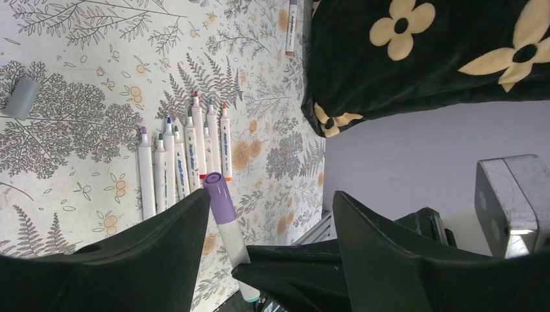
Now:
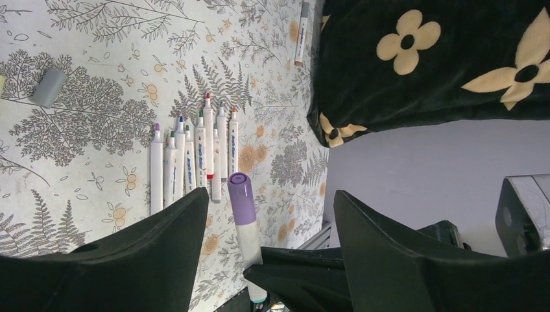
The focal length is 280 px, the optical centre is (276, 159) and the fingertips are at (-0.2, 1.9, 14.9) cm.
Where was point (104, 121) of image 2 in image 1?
[87, 128]
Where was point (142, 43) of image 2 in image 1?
[121, 43]
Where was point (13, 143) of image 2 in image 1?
out of view
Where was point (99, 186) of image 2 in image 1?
[87, 196]
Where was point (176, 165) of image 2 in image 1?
[166, 168]
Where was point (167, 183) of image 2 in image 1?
[158, 187]
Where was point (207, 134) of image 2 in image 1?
[198, 134]
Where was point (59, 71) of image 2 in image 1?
[32, 79]
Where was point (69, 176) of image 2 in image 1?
[53, 188]
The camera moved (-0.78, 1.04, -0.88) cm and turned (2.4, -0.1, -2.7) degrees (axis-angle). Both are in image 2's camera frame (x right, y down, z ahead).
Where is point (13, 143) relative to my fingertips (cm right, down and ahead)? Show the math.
Same point in image 1: out of view, so can't triangulate
Depth ≈ 20.4 cm
Right of the camera ≈ -19.5 cm
Down from the camera ≈ -1.2 cm
From the fingertips = (right, down, depth) − fingertips = (-19.5, -1.2, 20.4) − (-0.2, 1.9, 14.9) = (-19.3, -3.1, 5.5) cm
Would the fingertips close on that exact spot? no
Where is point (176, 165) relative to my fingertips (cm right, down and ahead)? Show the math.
Same point in image 1: (166, 168)
Lens distortion: small
Corrected for the turn = (166, 168) rotated by (-2.4, 0.1, 2.7) degrees = (166, 175)
Parallax in x = 166 − 176 = -10 px
Pixels from centre = 166 − 276 = -110 px
Depth = (focal length × move right − pixels from centre × move ahead) ÷ parallax = (280 × (-0.78) − (-110) × (-0.88)) ÷ (-10) = (-218.4 − 96.8) ÷ (-10) = -315.2 ÷ (-10) = 31.5 cm
Right of the camera ≈ -11.4 cm
Down from the camera ≈ 0.7 cm
From the fingertips = (right, down, depth) − fingertips = (-11.4, 0.7, 31.5) − (-0.2, 1.9, 14.9) = (-11.2, -1.2, 16.6) cm
Would the fingertips close on that exact spot? no
